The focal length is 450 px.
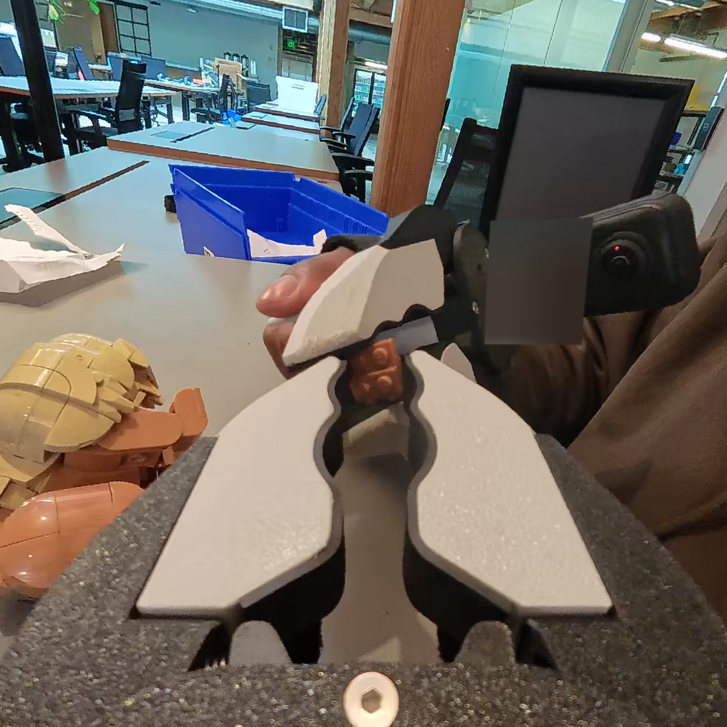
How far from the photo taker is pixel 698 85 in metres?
3.870

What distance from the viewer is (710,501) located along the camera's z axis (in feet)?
0.619

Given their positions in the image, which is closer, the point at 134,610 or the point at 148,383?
the point at 134,610

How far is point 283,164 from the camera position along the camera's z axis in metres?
1.683

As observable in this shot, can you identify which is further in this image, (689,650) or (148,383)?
(148,383)

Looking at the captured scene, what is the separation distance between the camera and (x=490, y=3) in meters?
4.265

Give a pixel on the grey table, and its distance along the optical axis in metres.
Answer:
(186, 316), 0.394 metres

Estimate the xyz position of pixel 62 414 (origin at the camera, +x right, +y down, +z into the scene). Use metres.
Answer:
(-0.106, 0.019, 0.163)

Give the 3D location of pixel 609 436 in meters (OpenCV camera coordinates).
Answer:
(0.160, 0.048, 0.286)

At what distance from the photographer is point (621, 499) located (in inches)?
8.85

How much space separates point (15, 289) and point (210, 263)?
0.186m

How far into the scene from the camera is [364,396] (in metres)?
0.138

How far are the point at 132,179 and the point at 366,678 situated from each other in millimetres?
1372

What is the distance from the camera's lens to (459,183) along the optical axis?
62.75 inches

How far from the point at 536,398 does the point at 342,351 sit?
254mm

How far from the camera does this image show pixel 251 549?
70 mm

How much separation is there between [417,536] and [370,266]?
9.8cm

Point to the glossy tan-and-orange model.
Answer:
[70,444]
